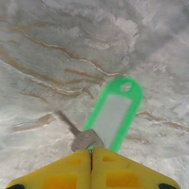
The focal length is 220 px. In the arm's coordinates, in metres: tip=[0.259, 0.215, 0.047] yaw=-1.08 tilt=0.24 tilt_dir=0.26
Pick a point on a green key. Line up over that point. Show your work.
Green key: pixel (113, 112)
Going straight down, the gripper lands at: (87, 131)
Offset right in the picture ≈ 0.015 m
Offset up in the picture ≈ 0.009 m
Picture right, in the arm's axes = (cos(yaw), sin(yaw)) = (cos(-1.08), sin(-1.08)) = (0.471, -0.882)
Picture up, in the arm's axes = (-sin(yaw), cos(yaw)) = (0.882, 0.471)
Move = offset right × picture right + offset up × picture up = 0.015 × (0.471, -0.882) + 0.009 × (0.882, 0.471) = (0.015, -0.009) m
New position = tip + move = (0.259, 0.215) + (0.015, -0.009) = (0.274, 0.206) m
Distance to move = √(0.015² + (-0.009)²) = 0.017 m
Lined up before moving (within 0.02 m)? 0.017 < 0.02, so yes
